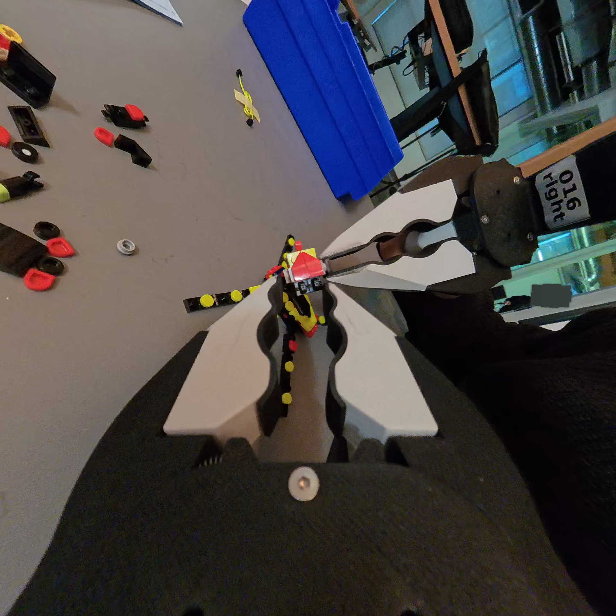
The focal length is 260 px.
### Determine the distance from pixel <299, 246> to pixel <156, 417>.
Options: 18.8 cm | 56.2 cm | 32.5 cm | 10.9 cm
10.9 cm

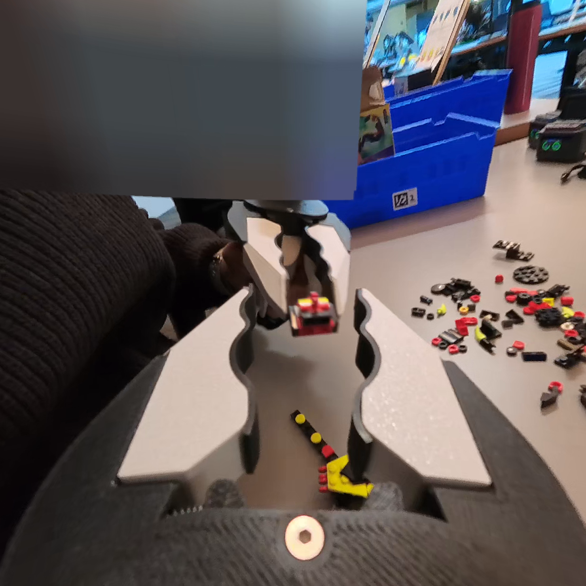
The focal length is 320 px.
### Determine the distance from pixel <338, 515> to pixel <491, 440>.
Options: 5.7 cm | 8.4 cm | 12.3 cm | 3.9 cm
3.9 cm

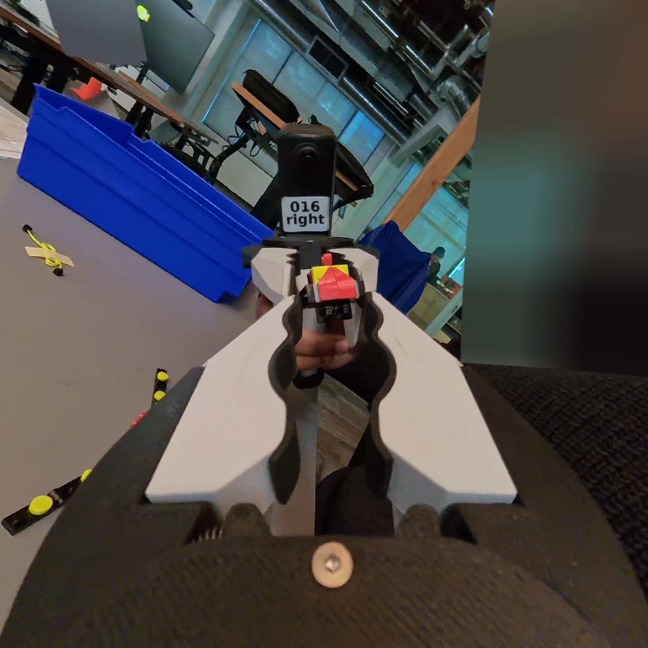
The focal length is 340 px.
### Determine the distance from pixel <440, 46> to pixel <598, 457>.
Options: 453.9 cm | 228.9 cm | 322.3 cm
453.9 cm

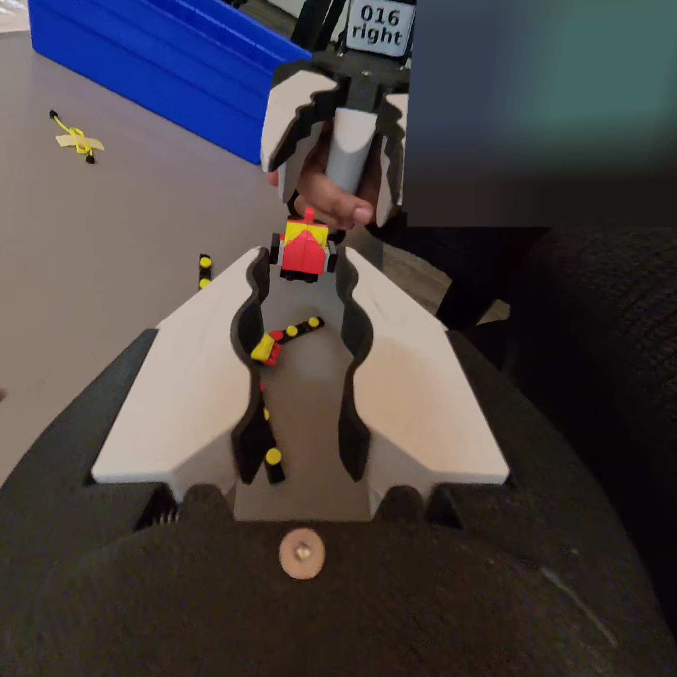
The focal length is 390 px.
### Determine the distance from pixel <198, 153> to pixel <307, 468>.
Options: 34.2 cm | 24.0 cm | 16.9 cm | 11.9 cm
34.2 cm

